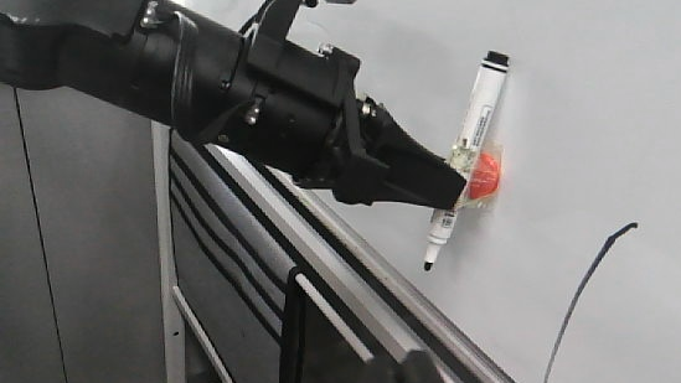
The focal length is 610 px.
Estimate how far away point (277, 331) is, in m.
0.689
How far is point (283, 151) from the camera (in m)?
0.301
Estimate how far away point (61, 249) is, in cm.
96.9
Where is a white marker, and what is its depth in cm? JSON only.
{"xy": [491, 74], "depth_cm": 34.4}
